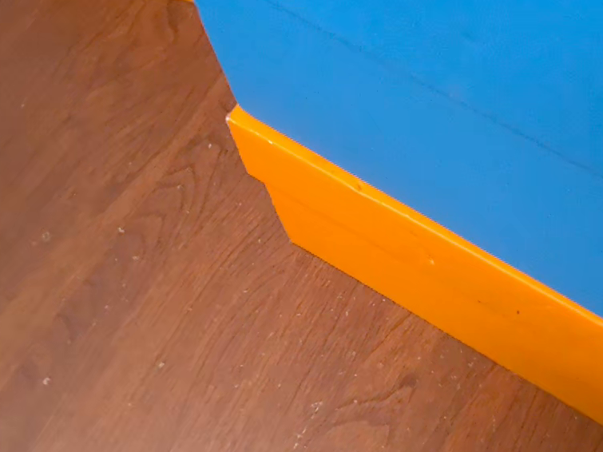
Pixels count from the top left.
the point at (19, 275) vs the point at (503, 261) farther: The point at (19, 275)
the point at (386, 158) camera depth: 0.175 m
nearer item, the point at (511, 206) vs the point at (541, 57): The point at (541, 57)
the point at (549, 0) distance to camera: 0.090 m
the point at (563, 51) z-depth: 0.096 m
